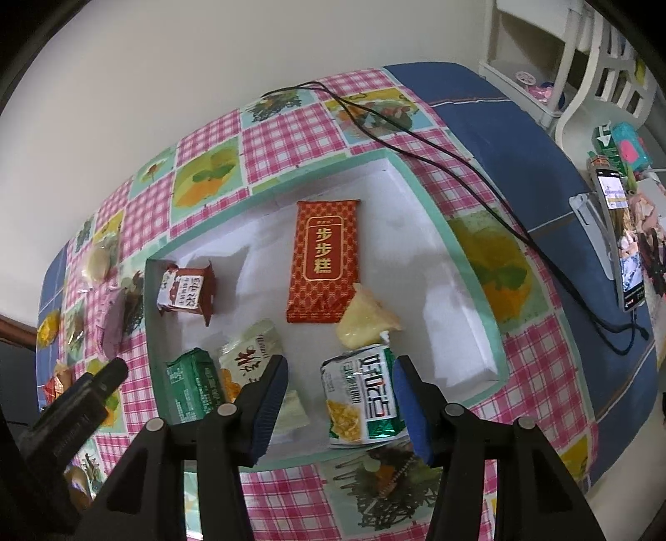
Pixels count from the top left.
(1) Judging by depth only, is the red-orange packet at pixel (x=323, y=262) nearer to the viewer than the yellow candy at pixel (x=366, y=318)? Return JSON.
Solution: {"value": false}
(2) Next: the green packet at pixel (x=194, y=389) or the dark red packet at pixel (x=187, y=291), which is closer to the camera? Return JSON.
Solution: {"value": "green packet"}
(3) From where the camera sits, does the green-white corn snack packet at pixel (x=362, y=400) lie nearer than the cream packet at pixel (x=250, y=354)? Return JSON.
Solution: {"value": true}
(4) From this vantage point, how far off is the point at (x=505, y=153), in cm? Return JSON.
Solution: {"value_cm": 23.3}
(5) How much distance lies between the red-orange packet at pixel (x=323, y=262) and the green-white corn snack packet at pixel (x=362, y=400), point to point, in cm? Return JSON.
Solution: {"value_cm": 11.3}
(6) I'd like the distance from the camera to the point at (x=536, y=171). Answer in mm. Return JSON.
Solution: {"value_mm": 220}
